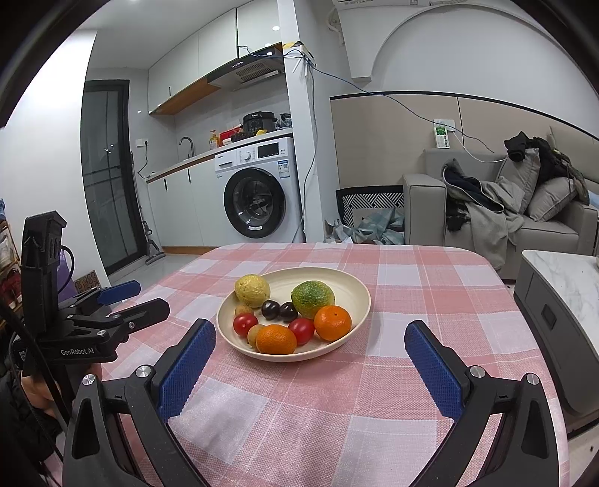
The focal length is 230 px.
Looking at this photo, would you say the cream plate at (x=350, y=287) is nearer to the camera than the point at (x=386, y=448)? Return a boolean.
false
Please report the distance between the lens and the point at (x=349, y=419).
6.0 inches
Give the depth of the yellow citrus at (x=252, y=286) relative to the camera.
11.8 inches
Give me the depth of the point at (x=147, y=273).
68.7 inches
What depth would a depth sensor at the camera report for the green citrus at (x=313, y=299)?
10.2 inches
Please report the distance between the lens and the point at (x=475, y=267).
13.5 inches
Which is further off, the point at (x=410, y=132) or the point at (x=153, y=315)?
the point at (x=410, y=132)
